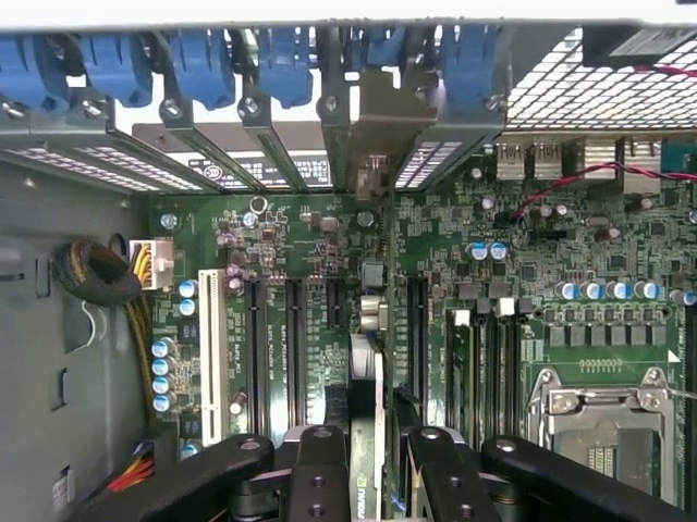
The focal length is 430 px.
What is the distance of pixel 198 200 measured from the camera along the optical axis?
218mm

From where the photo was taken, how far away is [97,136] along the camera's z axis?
0.113 m

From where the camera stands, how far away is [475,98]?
10.3 cm

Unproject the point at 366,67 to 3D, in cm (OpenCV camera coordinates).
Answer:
(0.5, -4.9, 10.4)

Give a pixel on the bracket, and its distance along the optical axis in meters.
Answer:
(374, 141), 0.125 meters

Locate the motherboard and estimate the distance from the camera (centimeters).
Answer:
(522, 271), 21.8 centimeters

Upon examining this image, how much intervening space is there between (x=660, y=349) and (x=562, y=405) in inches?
2.33

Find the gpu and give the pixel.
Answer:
[367, 382]

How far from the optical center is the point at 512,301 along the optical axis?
7.93 inches

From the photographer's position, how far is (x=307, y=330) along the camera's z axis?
0.719 feet

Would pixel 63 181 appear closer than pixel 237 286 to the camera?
Yes

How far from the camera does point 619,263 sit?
218 millimetres

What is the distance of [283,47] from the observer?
9.4cm

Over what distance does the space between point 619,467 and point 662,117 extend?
0.559 feet

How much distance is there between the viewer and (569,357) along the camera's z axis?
8.61 inches

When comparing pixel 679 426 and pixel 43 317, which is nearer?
pixel 43 317

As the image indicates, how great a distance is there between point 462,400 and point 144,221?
187 millimetres

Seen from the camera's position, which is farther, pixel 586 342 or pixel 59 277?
pixel 586 342

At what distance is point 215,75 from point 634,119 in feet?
0.524

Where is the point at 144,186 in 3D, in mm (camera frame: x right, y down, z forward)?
(-92, -36, 192)
